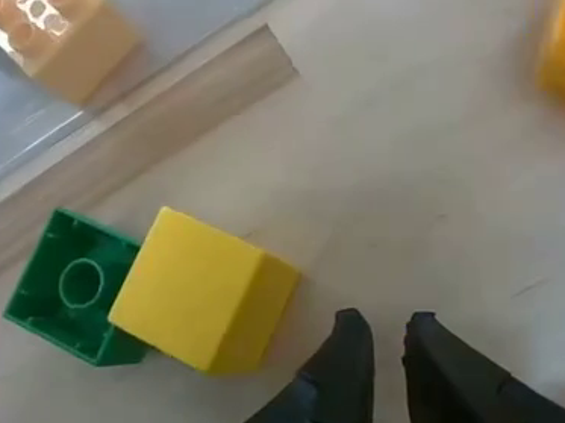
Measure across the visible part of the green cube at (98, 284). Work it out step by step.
True span: about 3.1 cm
Opposite edges: (66, 351), (122, 235)
Span in pixels = sqrt((122 - 66)^2 + (351 - 235)^2) = 129 px
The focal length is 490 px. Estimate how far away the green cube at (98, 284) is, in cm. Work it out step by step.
Distance from the camera = focal length * true span / span in pixels = 490 * 3.1 / 129 = 11.8 cm
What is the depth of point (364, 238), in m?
0.136
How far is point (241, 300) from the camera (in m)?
0.108
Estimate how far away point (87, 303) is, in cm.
12.4
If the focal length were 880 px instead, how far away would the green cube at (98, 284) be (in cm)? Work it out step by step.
Distance from the camera = focal length * true span / span in pixels = 880 * 3.1 / 129 = 21.1 cm
